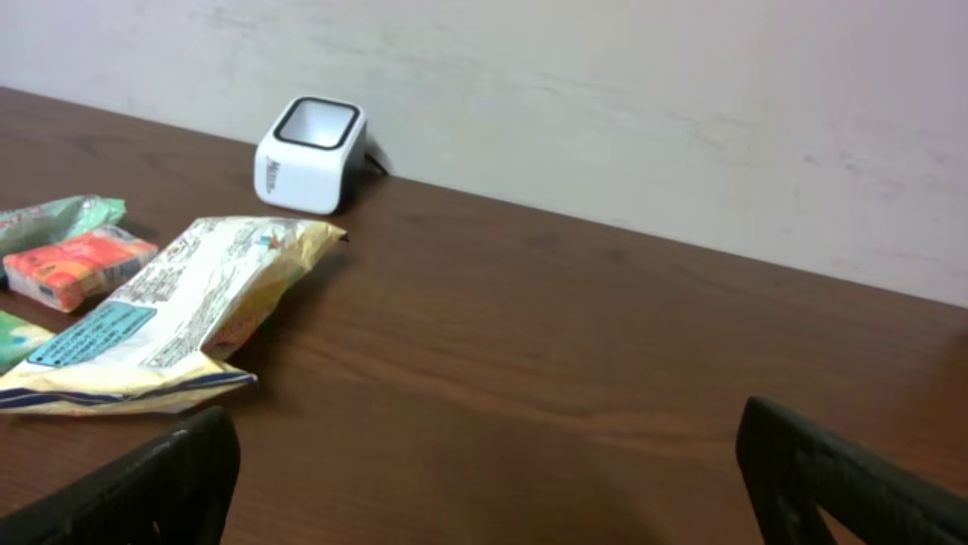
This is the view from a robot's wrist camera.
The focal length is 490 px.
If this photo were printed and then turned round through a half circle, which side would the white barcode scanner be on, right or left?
right
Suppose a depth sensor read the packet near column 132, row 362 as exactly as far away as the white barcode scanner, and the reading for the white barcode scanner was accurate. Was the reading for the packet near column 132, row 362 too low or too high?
too high
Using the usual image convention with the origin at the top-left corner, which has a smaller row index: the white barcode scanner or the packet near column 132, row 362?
the white barcode scanner
